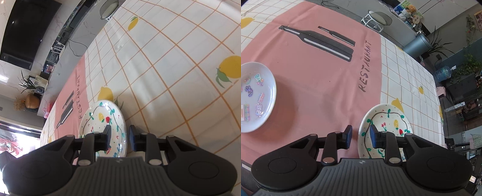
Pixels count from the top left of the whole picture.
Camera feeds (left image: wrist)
How far does the camera sit from the dark screen at x=28, y=27? Reply in plain English. -> 42.6 inches or so.
Guess how far the lemon-check cloth at x=178, y=68 is from the lens. Reply in plain English. -> Roughly 5.5 inches.
how much farther is point x=137, y=26 compared to point x=114, y=116
Reply in plain English. -> It's 2.0 inches deeper.
Say whether point x=36, y=41 sits closer to the lens than point x=153, y=47 does. -> no
From the camera's viewpoint, is point x=38, y=37 closer in than point x=195, y=124? -> no
What's the camera depth reading for point x=182, y=64? Reply in plain English. -> About 5.4 inches from the camera.
Estimate how far point x=114, y=116 lies from point x=195, y=124 in the physical scene. Reply in plain English. -> Around 4.4 inches, point to point.
What's the length of the vector from the lemon-check cloth at x=178, y=68 to the dark screen at x=28, y=27? Reply in plain English. -> Somewhere around 74.0 inches.
